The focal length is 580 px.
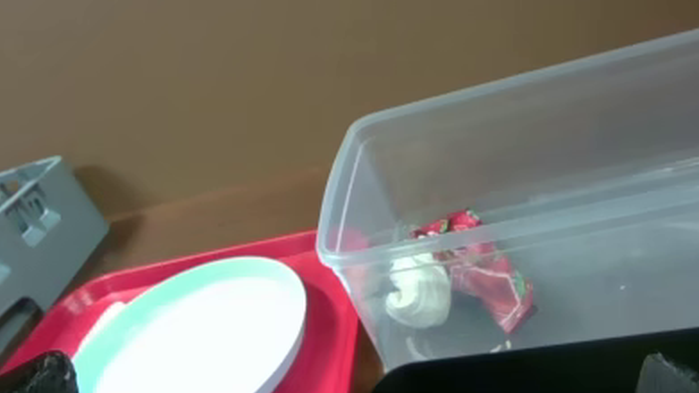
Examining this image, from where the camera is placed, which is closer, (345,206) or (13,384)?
(13,384)

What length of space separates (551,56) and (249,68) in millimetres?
303

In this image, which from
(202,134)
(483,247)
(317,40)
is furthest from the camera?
(202,134)

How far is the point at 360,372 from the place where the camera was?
0.356 meters

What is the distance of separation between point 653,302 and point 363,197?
0.180m

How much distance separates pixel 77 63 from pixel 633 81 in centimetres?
54.4

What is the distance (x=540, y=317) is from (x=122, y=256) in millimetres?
465

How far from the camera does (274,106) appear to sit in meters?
0.617

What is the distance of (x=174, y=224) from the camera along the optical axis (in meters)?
0.637

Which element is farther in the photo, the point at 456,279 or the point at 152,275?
the point at 152,275

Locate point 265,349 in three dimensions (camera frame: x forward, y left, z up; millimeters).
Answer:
(395, 56, -102)

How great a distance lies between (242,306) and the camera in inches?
17.61

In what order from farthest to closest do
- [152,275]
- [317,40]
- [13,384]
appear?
1. [317,40]
2. [152,275]
3. [13,384]

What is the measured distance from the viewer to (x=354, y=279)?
0.295 metres

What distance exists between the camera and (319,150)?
637 millimetres

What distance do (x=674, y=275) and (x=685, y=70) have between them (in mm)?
187

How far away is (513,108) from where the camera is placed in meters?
0.407

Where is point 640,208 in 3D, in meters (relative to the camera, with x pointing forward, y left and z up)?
(0.243, -0.123, -0.005)

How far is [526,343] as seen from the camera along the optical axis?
0.298 m

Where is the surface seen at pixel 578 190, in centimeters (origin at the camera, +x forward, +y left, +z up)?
(43.8, -17.4, 0.5)

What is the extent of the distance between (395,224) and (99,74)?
386mm

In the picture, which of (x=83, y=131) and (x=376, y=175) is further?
(x=83, y=131)

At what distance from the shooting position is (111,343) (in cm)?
45.5
